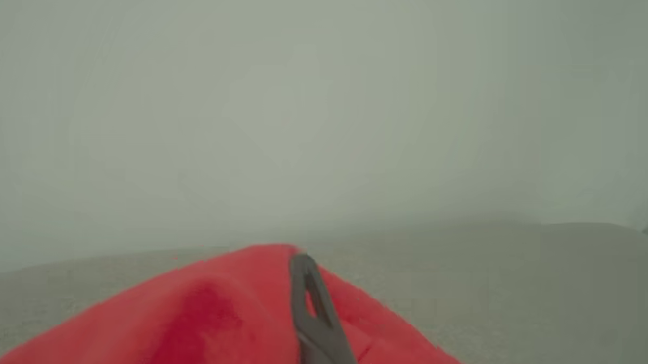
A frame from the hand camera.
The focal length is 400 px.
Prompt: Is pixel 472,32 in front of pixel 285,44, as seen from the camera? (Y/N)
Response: N

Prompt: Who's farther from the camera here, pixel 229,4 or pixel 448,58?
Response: pixel 448,58

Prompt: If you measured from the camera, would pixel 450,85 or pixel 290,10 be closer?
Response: pixel 290,10

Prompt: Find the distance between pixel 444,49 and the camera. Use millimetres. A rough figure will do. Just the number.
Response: 447

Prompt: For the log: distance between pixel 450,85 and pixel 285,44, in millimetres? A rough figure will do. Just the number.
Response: 206

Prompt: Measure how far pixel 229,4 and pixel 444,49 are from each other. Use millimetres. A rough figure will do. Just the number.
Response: 231

